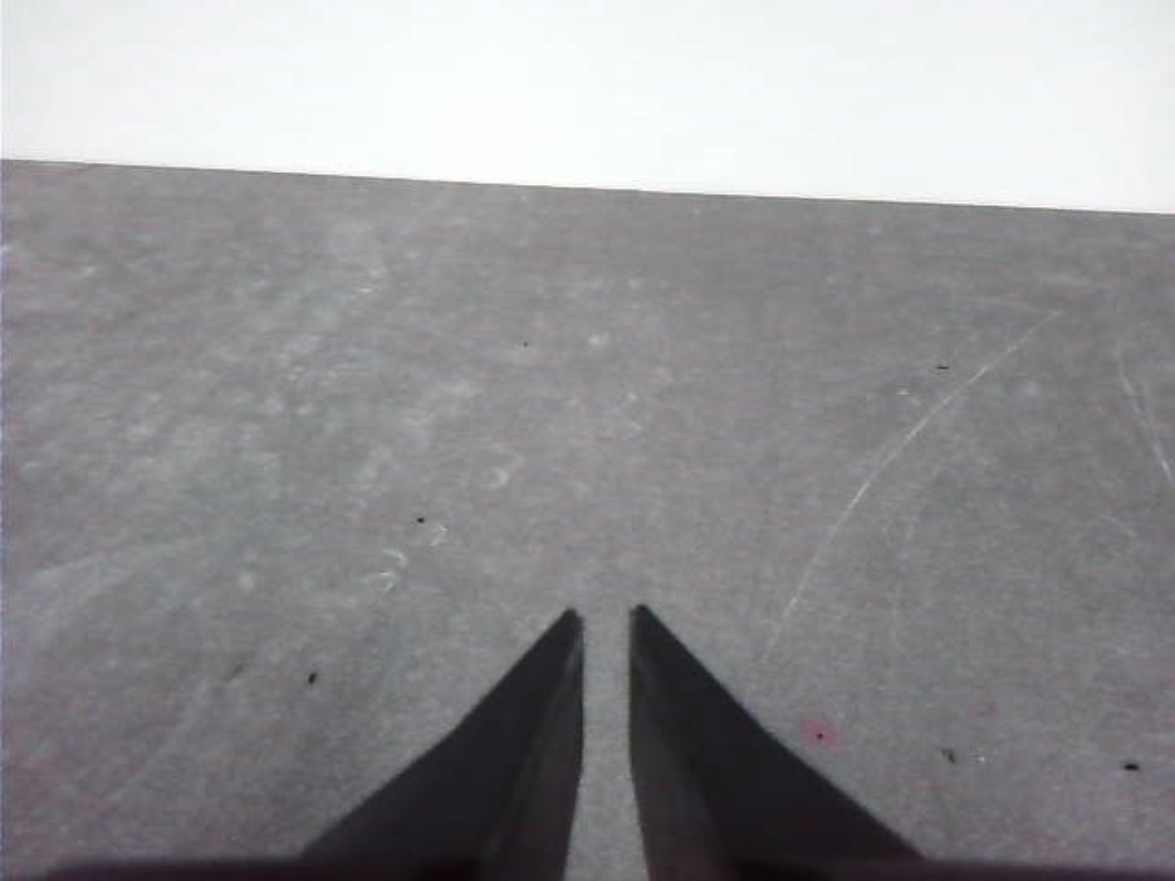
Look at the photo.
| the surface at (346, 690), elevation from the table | 0.0 cm |
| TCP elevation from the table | 12.0 cm |
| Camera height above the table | 21.3 cm |
